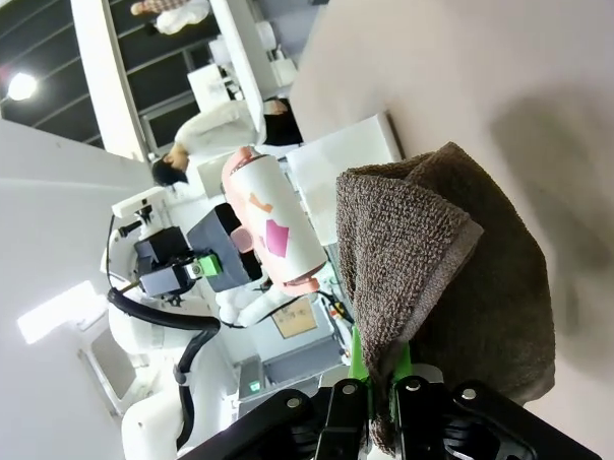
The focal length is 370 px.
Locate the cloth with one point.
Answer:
(443, 289)

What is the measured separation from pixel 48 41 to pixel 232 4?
5.234 meters

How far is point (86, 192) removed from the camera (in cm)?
326.6

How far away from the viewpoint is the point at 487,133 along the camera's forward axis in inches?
7.84

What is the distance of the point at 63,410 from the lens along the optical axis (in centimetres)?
177.0

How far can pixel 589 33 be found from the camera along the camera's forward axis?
3.90 inches

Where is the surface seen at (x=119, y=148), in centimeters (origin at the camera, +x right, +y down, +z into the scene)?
(-281.4, -123.5, 501.3)

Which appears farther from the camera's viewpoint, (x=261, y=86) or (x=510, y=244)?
(x=261, y=86)

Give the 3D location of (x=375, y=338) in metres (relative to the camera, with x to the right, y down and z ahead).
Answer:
(0.021, 0.034, 0.111)

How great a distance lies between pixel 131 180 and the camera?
182.04 inches

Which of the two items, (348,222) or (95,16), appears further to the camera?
(95,16)

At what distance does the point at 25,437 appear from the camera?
134.2 cm

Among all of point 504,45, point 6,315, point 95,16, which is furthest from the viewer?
point 95,16

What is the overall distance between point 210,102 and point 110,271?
4.666 metres

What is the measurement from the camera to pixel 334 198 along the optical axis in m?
0.358

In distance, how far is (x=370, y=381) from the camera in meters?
0.107

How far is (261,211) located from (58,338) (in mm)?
2544

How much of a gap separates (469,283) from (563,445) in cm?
7.9
